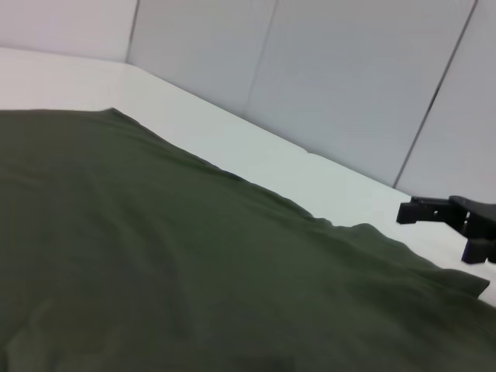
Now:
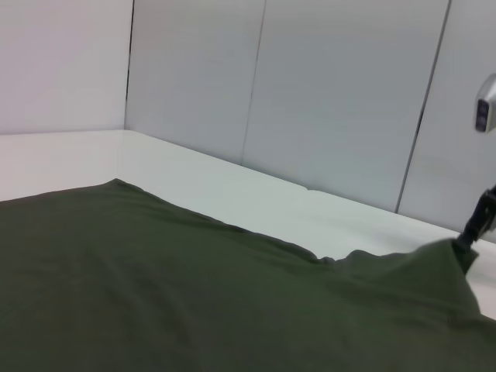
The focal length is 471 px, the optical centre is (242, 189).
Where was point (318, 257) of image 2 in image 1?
[315, 217]
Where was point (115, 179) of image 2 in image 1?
[112, 108]
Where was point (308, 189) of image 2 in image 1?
[308, 152]
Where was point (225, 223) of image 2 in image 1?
[222, 169]
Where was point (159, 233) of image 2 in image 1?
[152, 168]
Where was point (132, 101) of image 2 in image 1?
[138, 34]
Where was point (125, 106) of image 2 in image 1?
[130, 39]
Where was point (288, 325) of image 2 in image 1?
[278, 276]
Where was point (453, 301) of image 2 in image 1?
[446, 277]
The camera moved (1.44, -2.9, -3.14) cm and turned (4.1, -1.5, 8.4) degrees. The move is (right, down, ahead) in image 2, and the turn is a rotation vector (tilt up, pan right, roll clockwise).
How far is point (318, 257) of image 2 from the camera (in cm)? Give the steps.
Match in image 1: (315, 217)
Lens distortion: small
With the camera's turn undone = (315, 217) rotated by (-4.1, 1.5, -8.4) degrees = (334, 239)
Disparity in y = 239 − 257 = -18 px
Pixels from centre = 239 − 189 = 50 px
Depth = (focal length × move down − pixels from centre × move ahead) / disparity = (471 × (-2.9) − 50 × (-3.14)) / (-18) = (-1365.9 − (-157)) / (-18) = -1208.9 / (-18) = 67.2 cm
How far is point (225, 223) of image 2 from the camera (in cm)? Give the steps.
Match in image 1: (222, 169)
Lens distortion: small
With the camera's turn undone = (222, 169) rotated by (-4.1, 1.5, -8.4) degrees = (234, 205)
Disparity in y = 205 − 223 = -18 px
Pixels from centre = 205 − 189 = 16 px
Depth = (focal length × move down − pixels from centre × move ahead) / disparity = (471 × (-2.9) − 16 × (-3.14)) / (-18) = (-1365.9 − (-50.24)) / (-18) = -1315.66 / (-18) = 73.1 cm
